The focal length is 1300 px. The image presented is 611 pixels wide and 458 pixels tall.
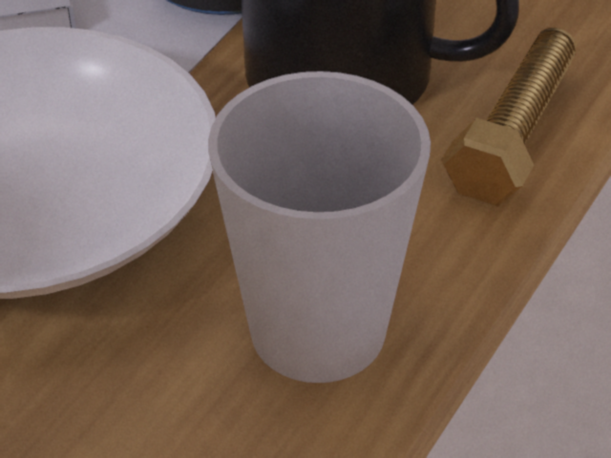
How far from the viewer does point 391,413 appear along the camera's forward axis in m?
0.470

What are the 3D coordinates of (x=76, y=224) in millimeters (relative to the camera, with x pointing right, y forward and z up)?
(-93, 531, 2)

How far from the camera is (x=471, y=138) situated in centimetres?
52.8

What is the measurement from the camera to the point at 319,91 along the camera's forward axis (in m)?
0.457

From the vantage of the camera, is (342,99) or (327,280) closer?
(327,280)

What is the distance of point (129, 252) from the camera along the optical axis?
480 millimetres

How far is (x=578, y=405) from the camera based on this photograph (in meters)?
1.579

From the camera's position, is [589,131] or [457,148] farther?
[589,131]

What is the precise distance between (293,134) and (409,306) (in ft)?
0.287

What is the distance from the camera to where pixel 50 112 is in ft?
1.888

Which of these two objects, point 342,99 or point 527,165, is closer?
point 342,99

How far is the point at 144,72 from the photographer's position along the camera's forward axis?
0.567 metres

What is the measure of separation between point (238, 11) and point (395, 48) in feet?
0.354

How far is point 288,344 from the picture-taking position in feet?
1.520

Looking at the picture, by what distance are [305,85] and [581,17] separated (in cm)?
23.5

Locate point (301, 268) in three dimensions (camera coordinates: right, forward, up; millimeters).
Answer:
(-1, 425, -13)

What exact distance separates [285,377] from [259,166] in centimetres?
7.9

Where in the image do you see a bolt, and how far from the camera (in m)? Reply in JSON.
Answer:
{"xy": [501, 138], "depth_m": 0.528}
